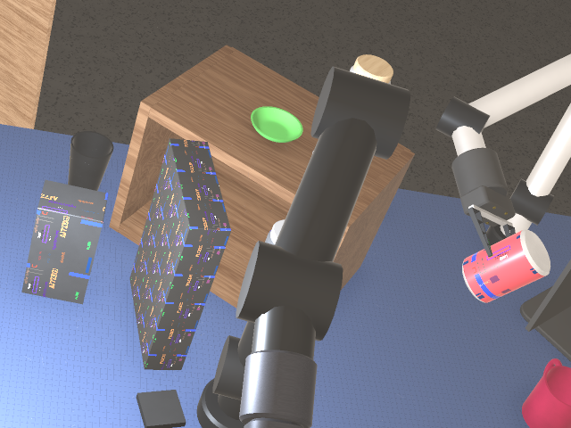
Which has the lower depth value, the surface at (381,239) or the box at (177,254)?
box at (177,254)
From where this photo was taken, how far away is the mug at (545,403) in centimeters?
154
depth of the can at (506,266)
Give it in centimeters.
148
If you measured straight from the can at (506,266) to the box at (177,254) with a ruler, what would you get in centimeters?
48
